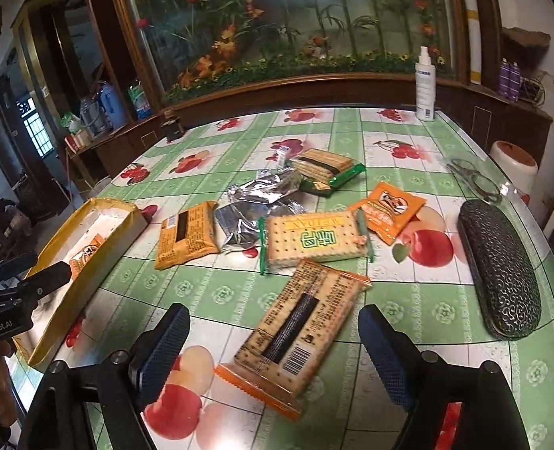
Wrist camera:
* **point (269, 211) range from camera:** 26 cm
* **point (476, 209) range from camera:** 18 cm
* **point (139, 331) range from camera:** 20 cm
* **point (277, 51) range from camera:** 106 cm
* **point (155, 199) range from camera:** 40 cm
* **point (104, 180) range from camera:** 177 cm
